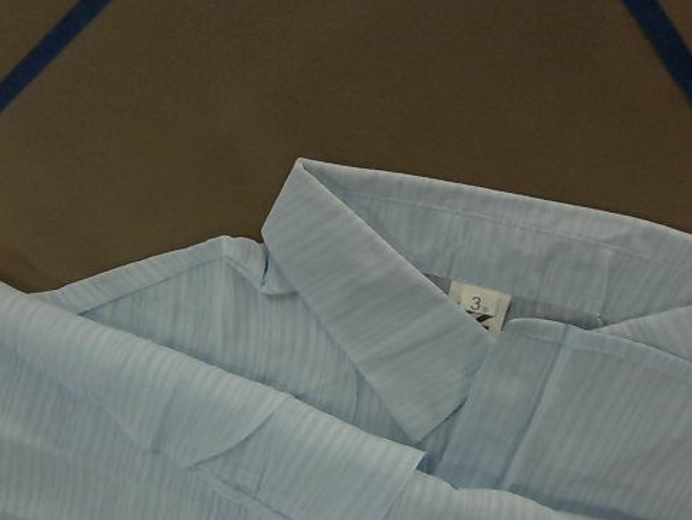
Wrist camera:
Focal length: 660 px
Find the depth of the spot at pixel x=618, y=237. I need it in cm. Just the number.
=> 27.3
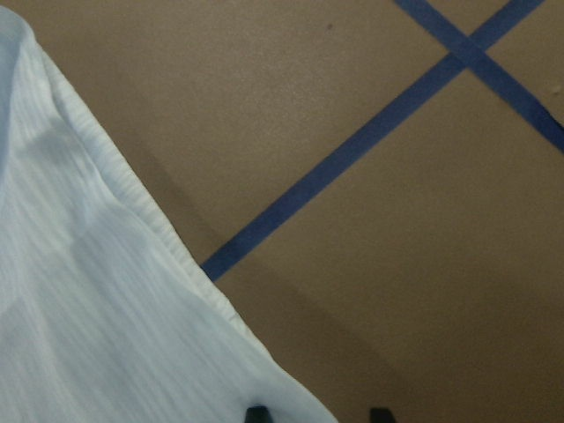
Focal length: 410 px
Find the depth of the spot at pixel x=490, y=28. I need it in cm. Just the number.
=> 17.7
